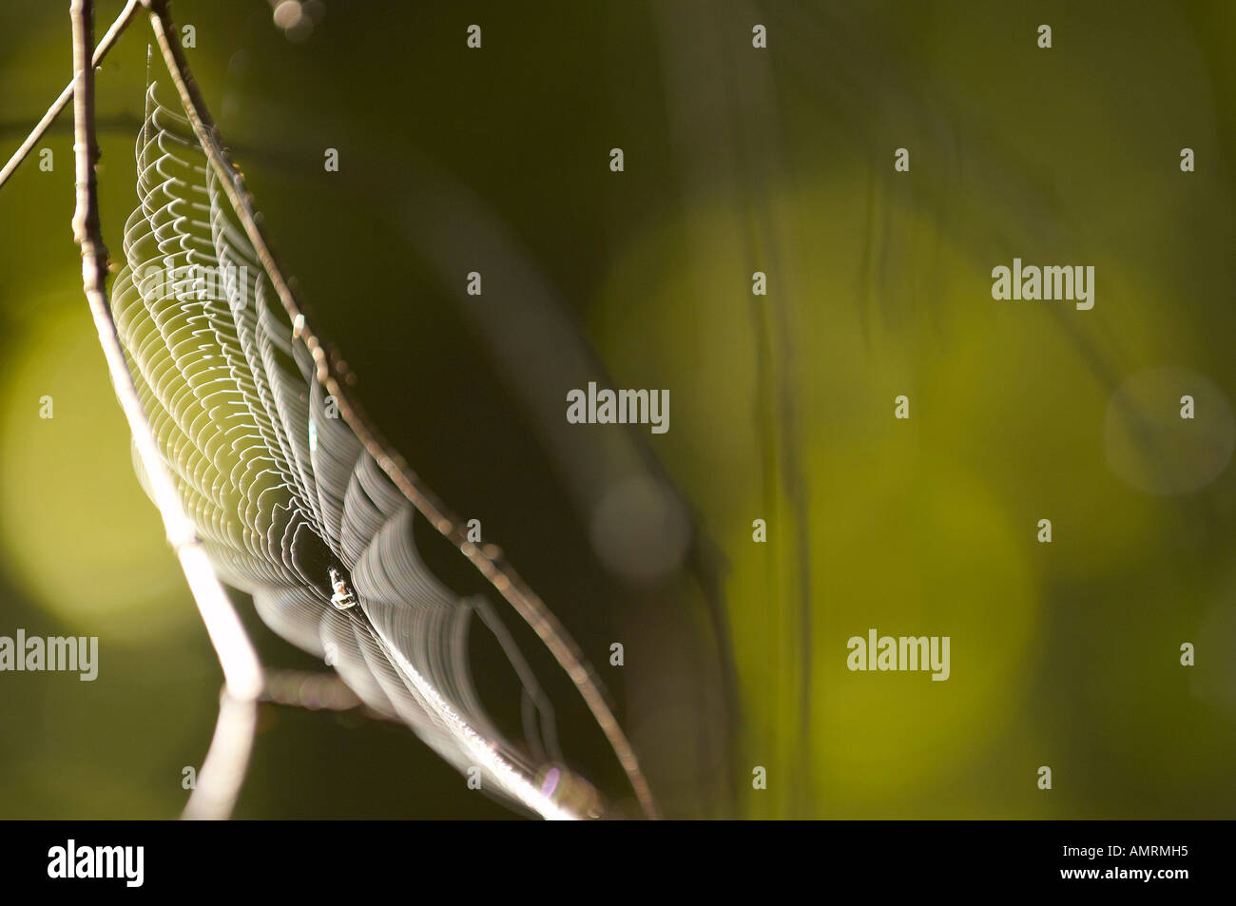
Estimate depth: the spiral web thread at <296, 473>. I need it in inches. 8.1 in
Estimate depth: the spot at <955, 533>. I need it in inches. 8.1 in
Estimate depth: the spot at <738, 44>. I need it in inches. 8.0 in
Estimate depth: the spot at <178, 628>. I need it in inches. 8.1 in
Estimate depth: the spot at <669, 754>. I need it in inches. 8.1 in
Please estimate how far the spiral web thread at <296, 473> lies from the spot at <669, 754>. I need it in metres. 0.091 m
